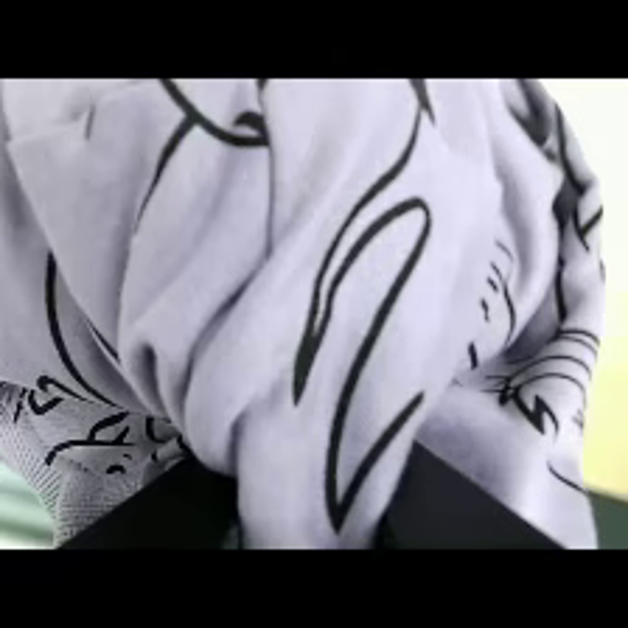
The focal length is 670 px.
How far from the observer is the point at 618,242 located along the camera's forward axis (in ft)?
1.12

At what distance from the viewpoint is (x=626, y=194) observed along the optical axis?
333mm

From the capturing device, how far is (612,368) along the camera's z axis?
0.35 m
